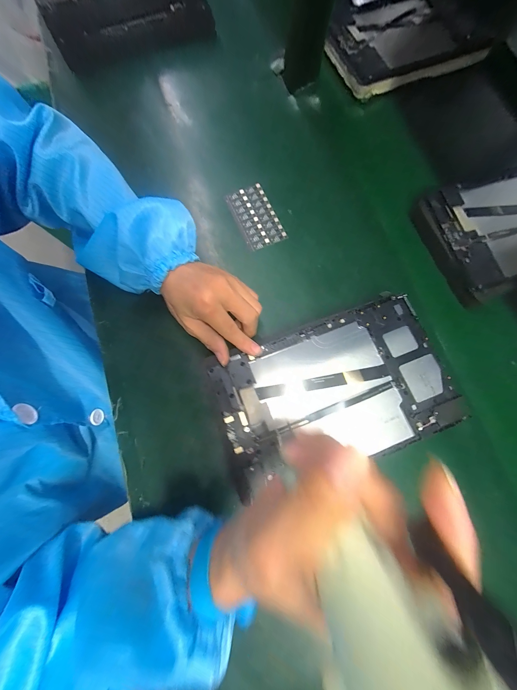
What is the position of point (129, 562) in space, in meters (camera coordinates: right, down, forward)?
(-0.102, 0.173, 0.195)

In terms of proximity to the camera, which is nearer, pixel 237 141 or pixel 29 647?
pixel 29 647

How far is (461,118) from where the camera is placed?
454 millimetres

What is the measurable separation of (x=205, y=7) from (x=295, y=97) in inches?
8.55

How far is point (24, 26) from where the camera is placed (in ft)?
2.064

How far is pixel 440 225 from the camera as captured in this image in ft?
1.028

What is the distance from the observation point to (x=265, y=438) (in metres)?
0.245

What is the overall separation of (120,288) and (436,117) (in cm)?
63.5

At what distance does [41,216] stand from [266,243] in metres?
0.255

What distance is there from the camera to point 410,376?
26.3 cm

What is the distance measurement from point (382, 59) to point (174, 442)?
0.638 metres

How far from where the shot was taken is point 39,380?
0.818ft

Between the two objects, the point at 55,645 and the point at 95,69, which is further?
the point at 95,69

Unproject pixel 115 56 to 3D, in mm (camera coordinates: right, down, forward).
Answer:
(-228, -462, 391)

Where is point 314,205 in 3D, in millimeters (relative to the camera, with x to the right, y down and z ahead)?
(105, -262, 459)

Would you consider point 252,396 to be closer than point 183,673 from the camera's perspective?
No

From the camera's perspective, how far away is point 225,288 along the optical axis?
236mm

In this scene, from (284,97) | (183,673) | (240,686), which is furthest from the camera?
(284,97)

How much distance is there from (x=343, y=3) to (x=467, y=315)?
55.1cm

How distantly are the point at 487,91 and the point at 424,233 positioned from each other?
0.342 meters

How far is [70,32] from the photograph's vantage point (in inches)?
14.32

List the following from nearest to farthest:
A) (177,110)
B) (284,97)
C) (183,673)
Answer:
(183,673) < (284,97) < (177,110)

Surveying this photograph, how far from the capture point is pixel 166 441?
27.1cm
